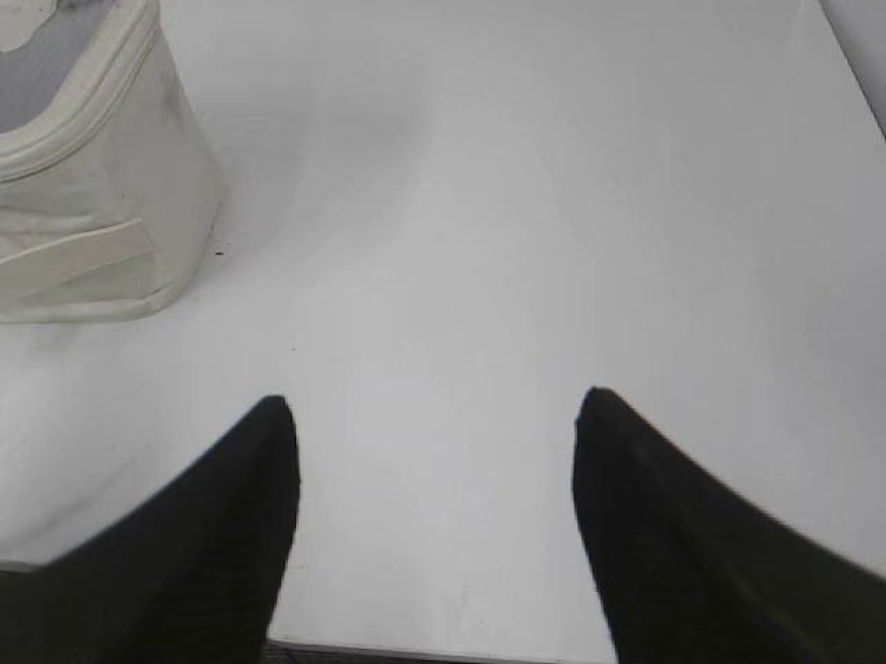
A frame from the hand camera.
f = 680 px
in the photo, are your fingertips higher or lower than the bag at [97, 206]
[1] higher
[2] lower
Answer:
[2]
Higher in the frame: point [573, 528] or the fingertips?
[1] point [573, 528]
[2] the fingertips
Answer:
[2]
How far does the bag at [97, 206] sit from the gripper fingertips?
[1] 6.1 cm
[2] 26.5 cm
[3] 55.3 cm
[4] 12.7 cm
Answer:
[2]
